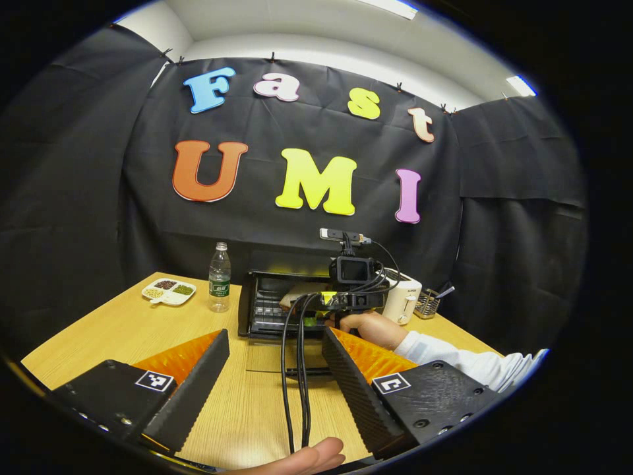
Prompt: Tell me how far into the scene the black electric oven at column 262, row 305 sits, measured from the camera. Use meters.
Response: 0.494 m

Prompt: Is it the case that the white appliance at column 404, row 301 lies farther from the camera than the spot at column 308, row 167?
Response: no

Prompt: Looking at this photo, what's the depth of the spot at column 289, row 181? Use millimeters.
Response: 781 mm

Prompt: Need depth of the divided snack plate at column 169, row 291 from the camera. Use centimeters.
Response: 47.8 cm

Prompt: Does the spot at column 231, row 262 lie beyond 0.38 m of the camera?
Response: yes

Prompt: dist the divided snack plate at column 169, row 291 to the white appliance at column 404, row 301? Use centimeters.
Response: 65.8 cm

